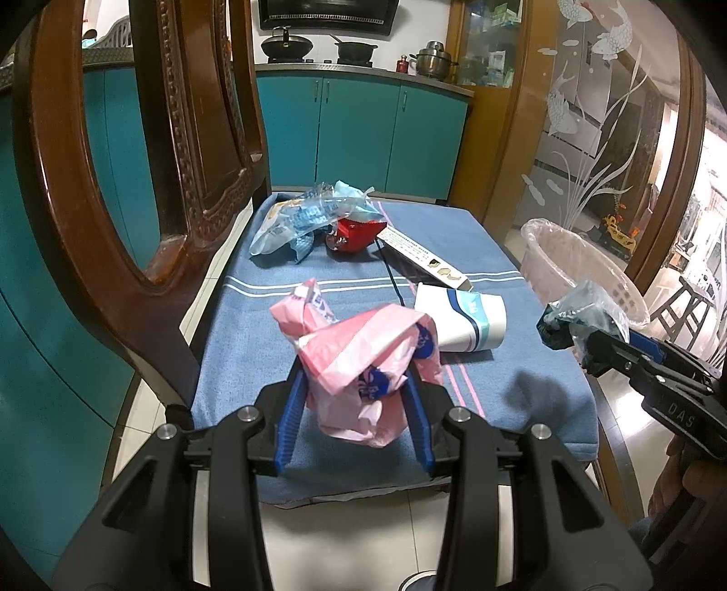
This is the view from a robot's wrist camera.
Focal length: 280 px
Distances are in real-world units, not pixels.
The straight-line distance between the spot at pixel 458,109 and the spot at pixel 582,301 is 1626 millimeters.
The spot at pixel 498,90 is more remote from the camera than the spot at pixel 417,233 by 575 millimeters.
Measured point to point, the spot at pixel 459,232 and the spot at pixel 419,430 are 427 millimeters apart.
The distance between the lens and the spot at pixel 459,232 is 444 millimeters.
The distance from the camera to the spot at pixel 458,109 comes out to 1282 millimeters.
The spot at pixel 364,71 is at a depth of 1130 millimeters.
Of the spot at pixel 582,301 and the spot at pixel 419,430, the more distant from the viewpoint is the spot at pixel 582,301.
